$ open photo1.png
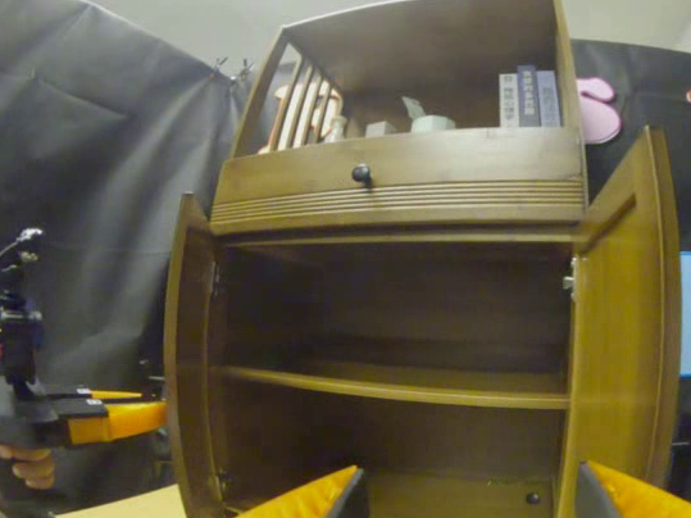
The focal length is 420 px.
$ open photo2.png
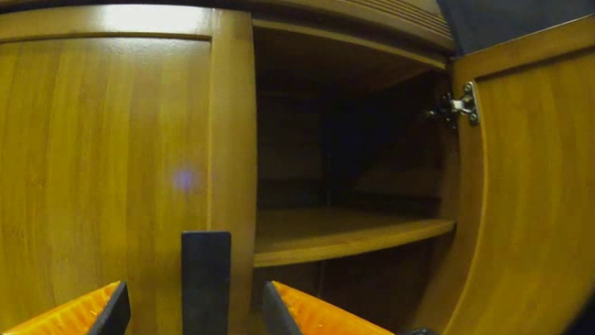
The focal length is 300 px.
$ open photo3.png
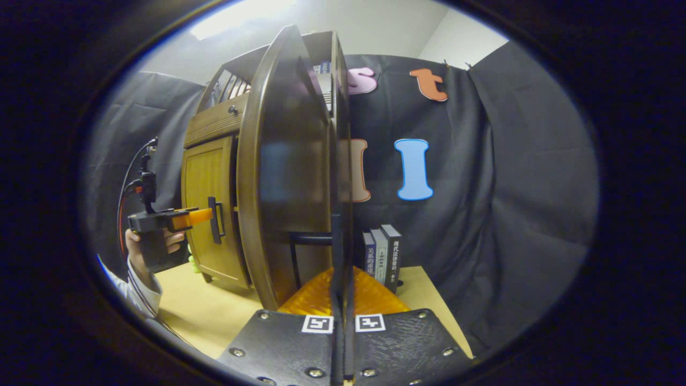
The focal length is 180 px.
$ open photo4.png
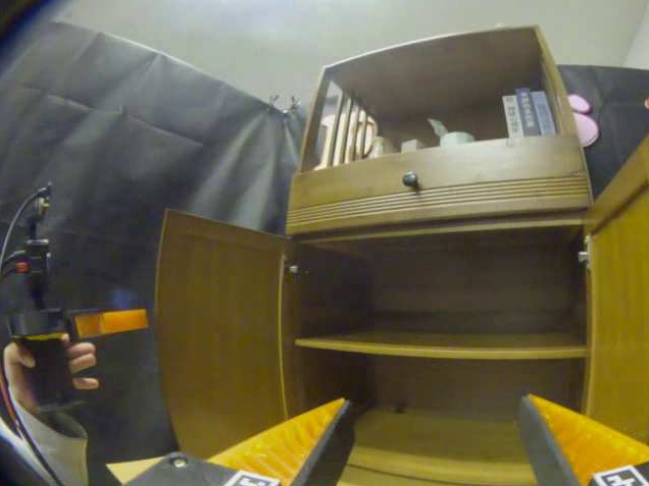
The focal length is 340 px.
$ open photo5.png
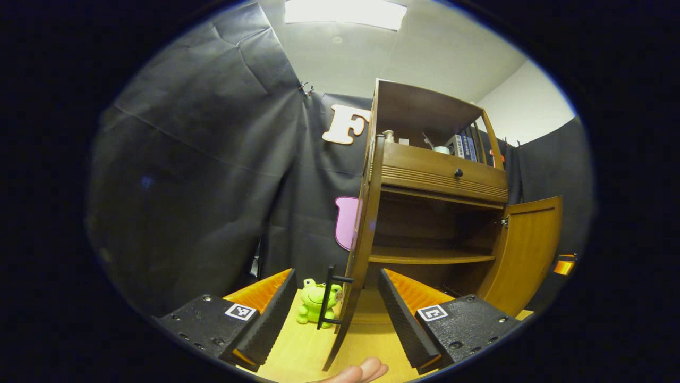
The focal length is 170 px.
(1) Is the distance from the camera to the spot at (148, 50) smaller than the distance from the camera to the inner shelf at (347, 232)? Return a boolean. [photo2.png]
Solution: True
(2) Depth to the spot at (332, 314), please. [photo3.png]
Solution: 6.6cm.
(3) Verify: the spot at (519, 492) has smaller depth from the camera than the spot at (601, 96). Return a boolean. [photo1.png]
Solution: True
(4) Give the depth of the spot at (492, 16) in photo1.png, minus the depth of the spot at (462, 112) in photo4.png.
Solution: -24.6cm.
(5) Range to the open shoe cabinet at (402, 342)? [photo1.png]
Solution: 85.5cm.
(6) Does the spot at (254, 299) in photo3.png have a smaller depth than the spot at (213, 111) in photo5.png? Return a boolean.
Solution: False
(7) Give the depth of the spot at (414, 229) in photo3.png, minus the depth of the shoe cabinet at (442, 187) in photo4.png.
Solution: 21.1cm.
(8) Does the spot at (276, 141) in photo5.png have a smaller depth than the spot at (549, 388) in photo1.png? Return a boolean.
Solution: False
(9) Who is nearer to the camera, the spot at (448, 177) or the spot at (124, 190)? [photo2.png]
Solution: The spot at (124, 190).
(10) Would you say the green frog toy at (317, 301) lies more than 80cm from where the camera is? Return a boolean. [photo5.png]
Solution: False
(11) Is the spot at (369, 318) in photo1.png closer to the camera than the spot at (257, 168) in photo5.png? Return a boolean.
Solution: False
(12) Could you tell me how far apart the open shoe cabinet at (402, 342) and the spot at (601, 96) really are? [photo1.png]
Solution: 86.4cm.
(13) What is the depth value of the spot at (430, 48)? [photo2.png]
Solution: 31.3cm.
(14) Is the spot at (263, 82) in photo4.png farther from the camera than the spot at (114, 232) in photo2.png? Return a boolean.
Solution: True
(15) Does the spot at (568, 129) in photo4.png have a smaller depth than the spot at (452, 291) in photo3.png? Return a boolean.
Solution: True
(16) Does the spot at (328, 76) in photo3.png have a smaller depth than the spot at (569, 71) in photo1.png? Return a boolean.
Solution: True
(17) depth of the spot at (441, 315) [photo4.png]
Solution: 80.3cm.
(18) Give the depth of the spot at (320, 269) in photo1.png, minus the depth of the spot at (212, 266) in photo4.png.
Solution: 37.4cm.
